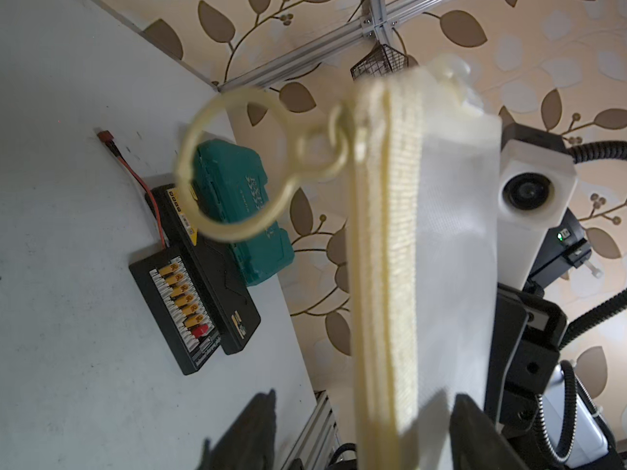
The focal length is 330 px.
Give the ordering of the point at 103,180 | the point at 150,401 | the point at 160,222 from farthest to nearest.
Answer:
the point at 160,222, the point at 103,180, the point at 150,401

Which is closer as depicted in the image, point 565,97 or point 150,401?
point 150,401

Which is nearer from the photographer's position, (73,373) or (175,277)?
(73,373)

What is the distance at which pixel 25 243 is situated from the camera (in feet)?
1.059

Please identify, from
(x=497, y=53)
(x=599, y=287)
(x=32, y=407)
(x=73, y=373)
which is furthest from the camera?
(x=497, y=53)

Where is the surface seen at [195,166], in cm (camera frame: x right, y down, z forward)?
(-18.8, -10.7, 57.1)

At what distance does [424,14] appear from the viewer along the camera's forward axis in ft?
2.338

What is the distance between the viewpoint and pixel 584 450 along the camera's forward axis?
30.6cm

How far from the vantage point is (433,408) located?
0.088 meters

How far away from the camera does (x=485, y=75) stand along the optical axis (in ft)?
2.200

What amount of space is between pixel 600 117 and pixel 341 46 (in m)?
0.590

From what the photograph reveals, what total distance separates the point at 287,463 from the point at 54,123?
54.3 centimetres

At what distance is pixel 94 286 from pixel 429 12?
2.617ft

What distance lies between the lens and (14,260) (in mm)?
310

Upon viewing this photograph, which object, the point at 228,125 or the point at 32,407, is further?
the point at 228,125

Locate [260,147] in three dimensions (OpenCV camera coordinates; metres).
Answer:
(-0.124, -0.203, 0.825)

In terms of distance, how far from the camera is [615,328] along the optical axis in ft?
1.935

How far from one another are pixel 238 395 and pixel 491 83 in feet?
2.476

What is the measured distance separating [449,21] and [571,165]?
2.350 feet

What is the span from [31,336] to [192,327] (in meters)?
0.158

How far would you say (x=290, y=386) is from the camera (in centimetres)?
64.1

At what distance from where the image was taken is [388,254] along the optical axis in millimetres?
74

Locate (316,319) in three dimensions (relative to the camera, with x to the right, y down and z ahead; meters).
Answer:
(0.013, 0.188, 0.790)
